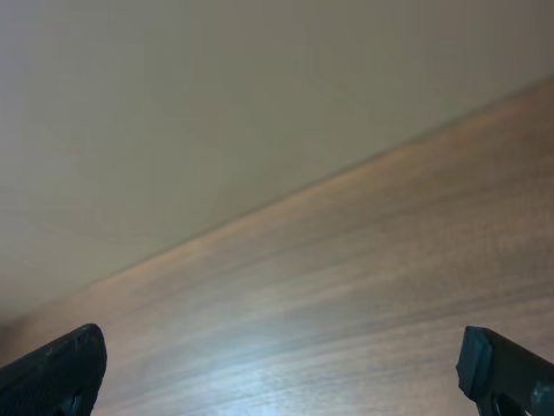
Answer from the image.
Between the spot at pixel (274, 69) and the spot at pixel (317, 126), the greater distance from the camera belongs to the spot at pixel (317, 126).
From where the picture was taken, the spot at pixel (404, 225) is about 447 millimeters away.
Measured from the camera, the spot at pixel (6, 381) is 65 millimeters away.
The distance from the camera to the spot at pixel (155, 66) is 394 millimeters.
